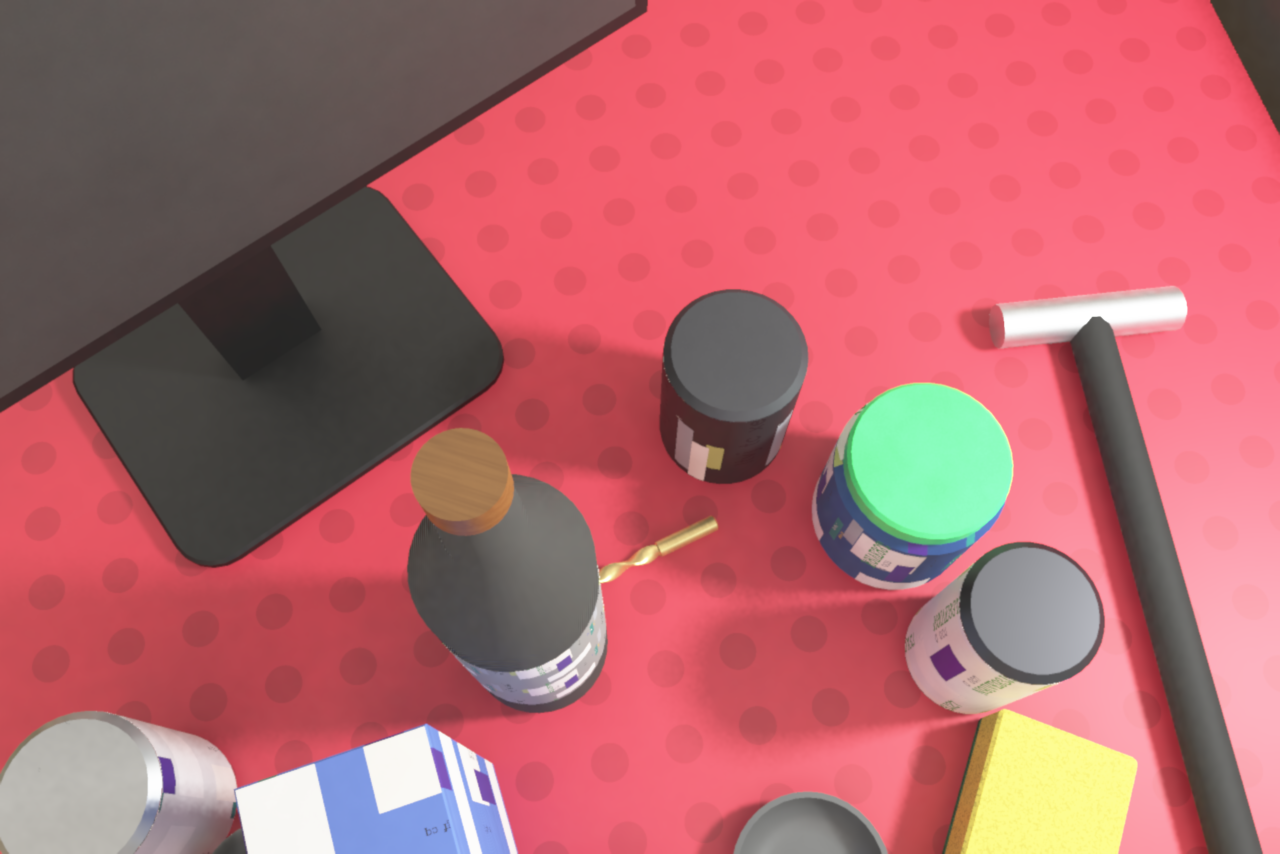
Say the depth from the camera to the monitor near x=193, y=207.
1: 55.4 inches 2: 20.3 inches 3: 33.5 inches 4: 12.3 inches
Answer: 2
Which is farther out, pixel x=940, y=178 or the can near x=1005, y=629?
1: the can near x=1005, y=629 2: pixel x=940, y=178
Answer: 2
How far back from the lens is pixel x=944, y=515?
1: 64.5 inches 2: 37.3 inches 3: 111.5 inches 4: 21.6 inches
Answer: 4
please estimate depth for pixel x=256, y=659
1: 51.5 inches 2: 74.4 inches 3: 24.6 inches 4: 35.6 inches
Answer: 3
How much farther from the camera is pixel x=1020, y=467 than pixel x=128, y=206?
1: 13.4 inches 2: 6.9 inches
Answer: 2
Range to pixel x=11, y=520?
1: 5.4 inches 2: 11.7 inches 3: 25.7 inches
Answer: 3
